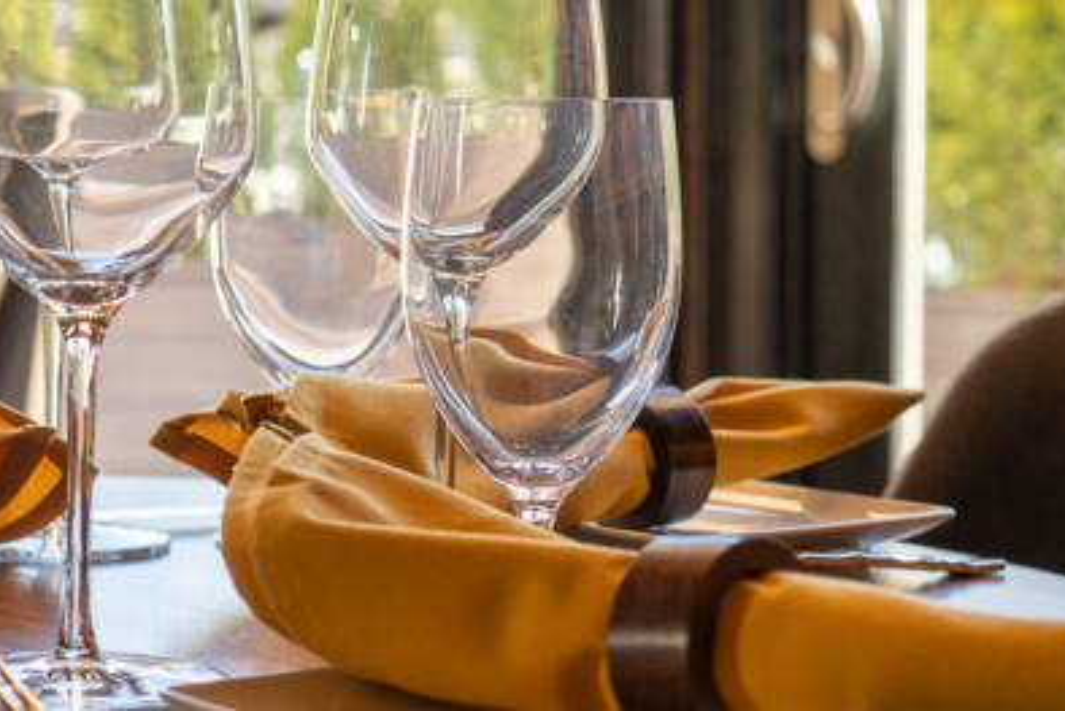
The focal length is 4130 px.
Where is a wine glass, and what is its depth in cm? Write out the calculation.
Location: (541, 279)
Endpoints: (533, 523), (550, 101)
Apparent span = √((550 - 533)² + (523 - 101)²) = 422 px
True span ≈ 12.6 cm
Depth = focal length · true span / apparent span = 4130 · 12.6 / 422 = 123.3 cm
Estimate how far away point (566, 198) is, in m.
1.26
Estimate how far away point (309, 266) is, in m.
1.50
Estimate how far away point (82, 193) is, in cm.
124.1
